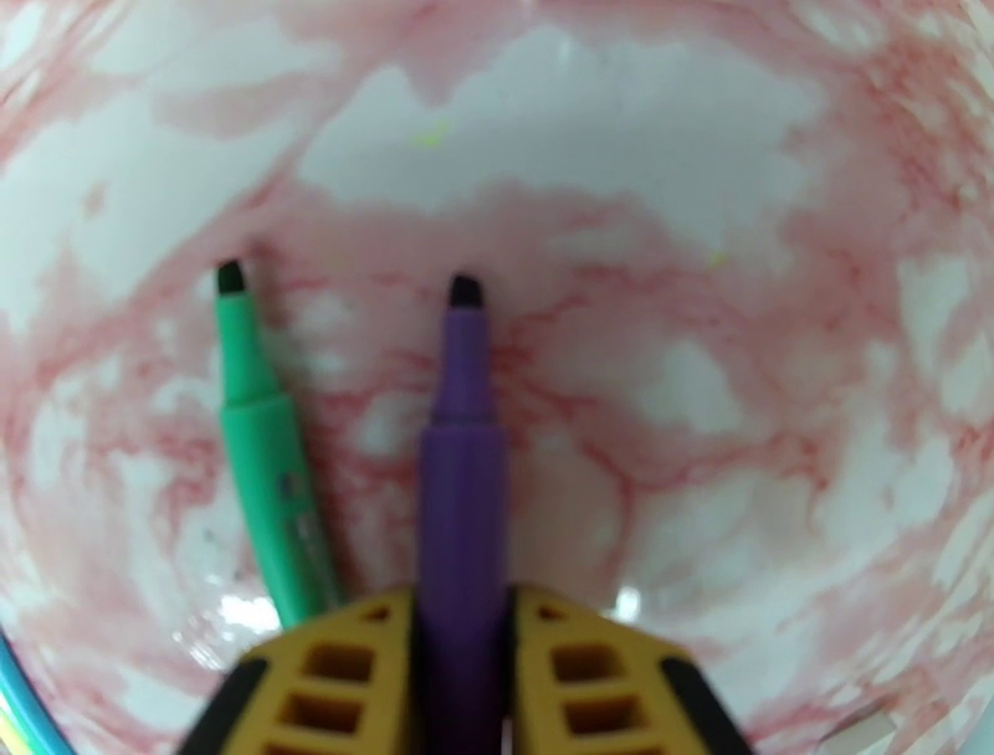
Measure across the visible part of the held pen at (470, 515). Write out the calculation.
Physical size ≈ 1.4 cm
Edge pixels: (416, 515), (507, 515)
Size in pixels = 507 - 416 = 91 px
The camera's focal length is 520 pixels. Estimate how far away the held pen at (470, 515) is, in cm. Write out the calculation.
Depth = focal length * physical size / size in pixels = 520 * 1.4 / 91 = 8.0 cm
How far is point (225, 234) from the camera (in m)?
0.094
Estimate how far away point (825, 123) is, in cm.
8.4
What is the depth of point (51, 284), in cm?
9.8
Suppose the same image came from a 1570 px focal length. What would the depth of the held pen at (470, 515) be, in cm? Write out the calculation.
Depth = focal length * physical size / size in pixels = 1570 * 1.4 / 91 = 24.2 cm
